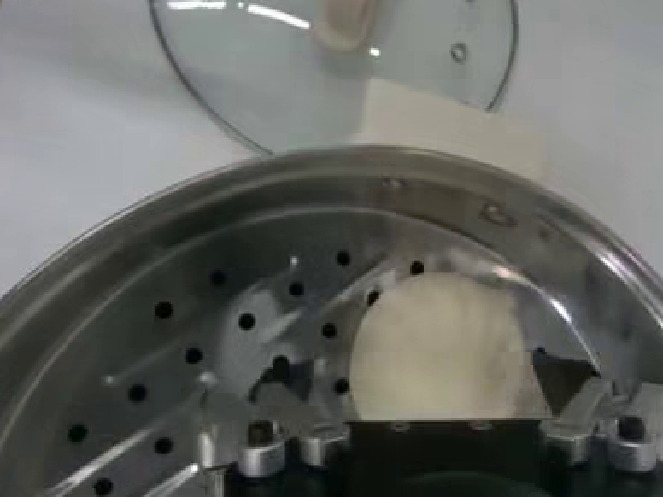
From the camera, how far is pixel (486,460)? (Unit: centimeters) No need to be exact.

14

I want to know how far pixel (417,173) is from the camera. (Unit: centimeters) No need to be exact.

22

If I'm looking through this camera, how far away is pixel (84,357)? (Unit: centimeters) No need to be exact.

23

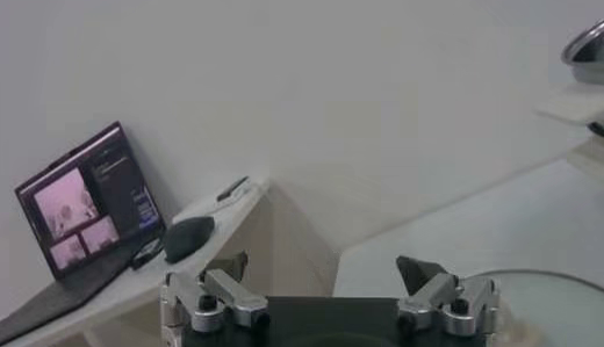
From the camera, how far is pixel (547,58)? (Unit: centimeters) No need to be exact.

60

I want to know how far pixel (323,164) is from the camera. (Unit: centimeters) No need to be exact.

74

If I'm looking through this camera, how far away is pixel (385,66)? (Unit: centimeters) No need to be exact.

66

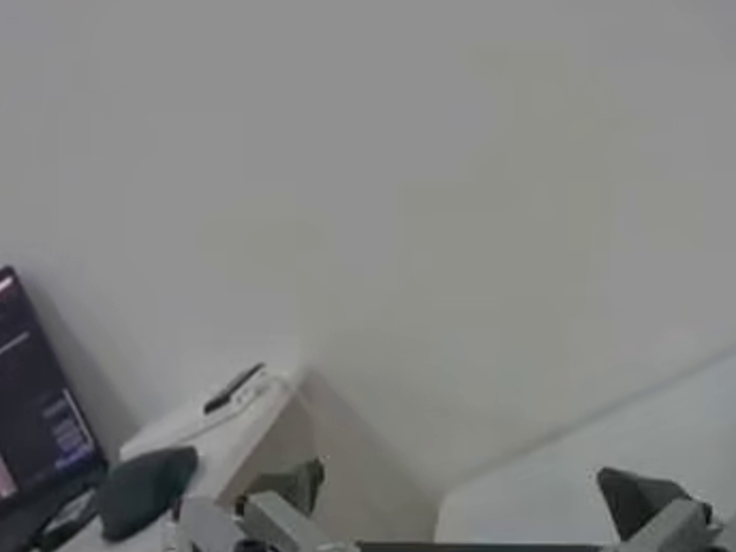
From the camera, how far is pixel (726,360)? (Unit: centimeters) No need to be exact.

65

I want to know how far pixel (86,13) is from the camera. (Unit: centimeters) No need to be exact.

73

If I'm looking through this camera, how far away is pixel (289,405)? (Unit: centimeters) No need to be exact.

78

